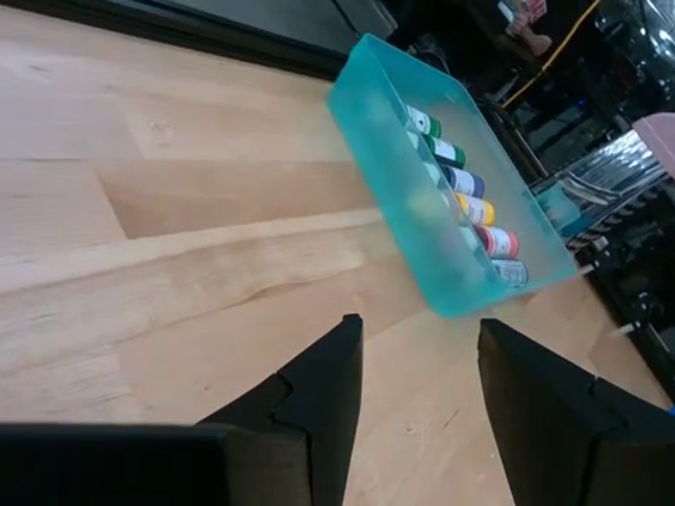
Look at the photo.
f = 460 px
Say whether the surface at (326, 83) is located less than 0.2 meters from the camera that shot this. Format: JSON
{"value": false}
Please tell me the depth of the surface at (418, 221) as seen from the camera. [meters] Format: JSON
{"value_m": 0.35}
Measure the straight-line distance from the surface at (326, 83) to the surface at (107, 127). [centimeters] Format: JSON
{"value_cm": 24}
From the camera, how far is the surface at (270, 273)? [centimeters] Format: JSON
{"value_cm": 27}
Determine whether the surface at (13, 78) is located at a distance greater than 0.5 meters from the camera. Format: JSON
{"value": false}
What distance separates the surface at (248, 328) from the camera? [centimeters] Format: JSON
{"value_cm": 24}
